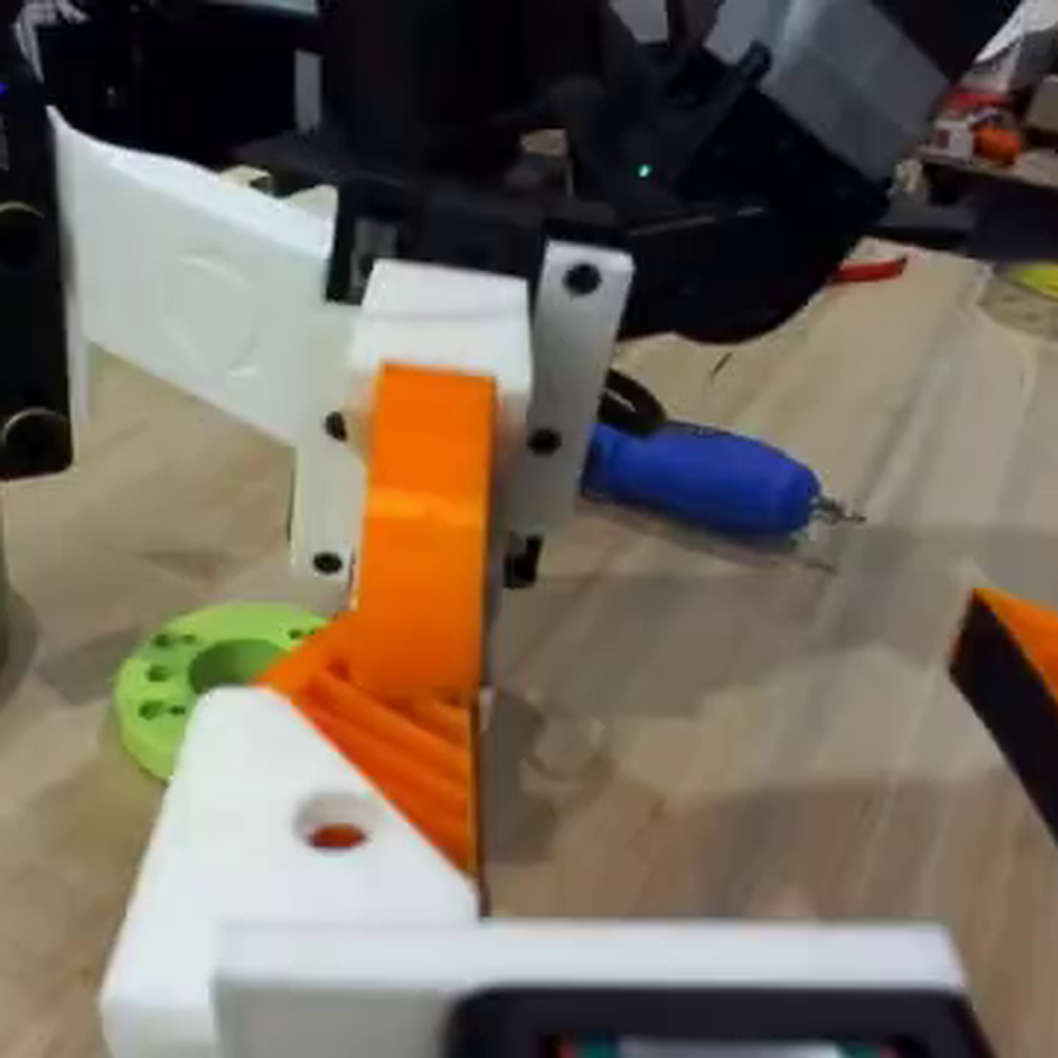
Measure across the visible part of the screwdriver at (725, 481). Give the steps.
Real size ≈ 4.7 cm
Edge pixels: (714, 533), (736, 435)
Size in the image = sqrt((736 - 714)^2 + (533 - 435)^2) = 100 px
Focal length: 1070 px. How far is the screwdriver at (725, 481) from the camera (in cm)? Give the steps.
Distance = focal length * real size / size in the image = 1070 * 4.7 / 100 = 50.3 cm
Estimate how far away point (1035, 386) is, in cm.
68.8
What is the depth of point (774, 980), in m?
0.079
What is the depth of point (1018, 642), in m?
0.144
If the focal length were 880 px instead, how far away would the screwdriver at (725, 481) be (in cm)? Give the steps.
Distance = focal length * real size / size in the image = 880 * 4.7 / 100 = 41.4 cm
